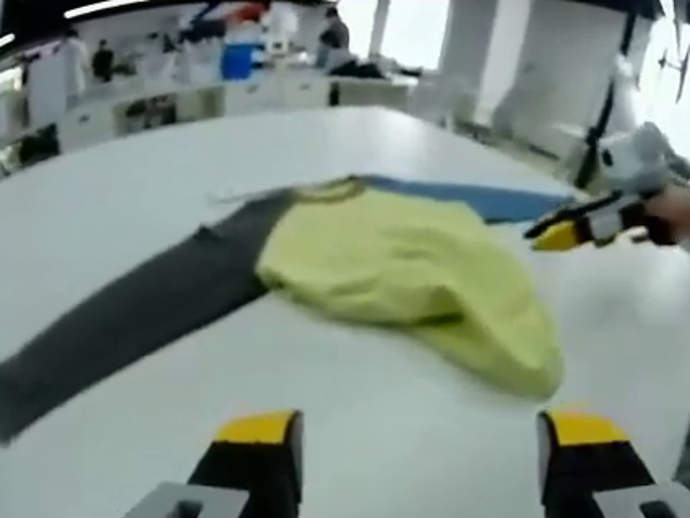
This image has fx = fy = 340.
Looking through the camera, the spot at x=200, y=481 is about 71 mm away.
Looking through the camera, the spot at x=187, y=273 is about 323 mm away.
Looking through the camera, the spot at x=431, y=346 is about 264 mm away.
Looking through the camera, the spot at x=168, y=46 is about 4448 mm away.
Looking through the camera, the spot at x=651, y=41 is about 2342 mm away.
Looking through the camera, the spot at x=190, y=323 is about 268 mm away.
